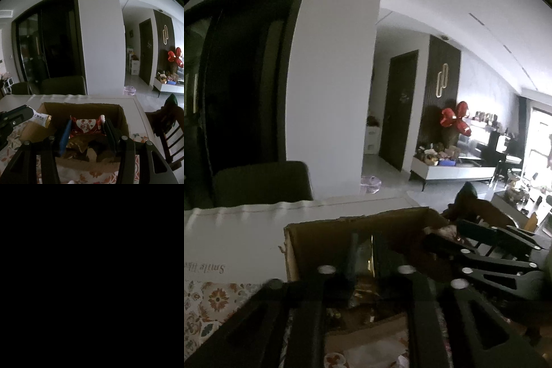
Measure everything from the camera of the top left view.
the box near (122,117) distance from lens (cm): 19
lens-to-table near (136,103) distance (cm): 45
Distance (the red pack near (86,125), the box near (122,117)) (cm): 11
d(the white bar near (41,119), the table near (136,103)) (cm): 47
